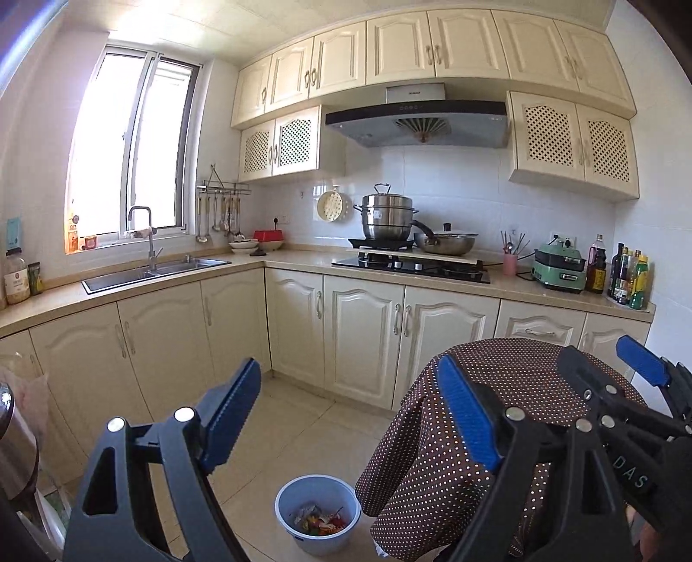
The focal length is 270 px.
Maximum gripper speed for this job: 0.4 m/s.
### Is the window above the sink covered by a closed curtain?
No, the window is uncovered and lets in bright light.

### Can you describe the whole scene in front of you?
You are facing a bright kitchen with cream cupboards above and below an L-shaped counter, a sink by the window on the left and a stove under a dark range hood. A table with a dark dotted cloth stands on the right, and a pale blue bin with some rubbish in it sits on the tiled floor. Black gripper jaws with blue pads reach in from the bottom and right.

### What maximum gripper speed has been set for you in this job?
The maximum gripper speed is 0.4 m/s.

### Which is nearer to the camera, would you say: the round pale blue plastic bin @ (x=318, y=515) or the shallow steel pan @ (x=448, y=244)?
the round pale blue plastic bin

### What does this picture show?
It shows a kitchen with cream cabinets, a long counter, a stove with cookware and a cloth-covered table, with black and blue gripper parts in the foreground.

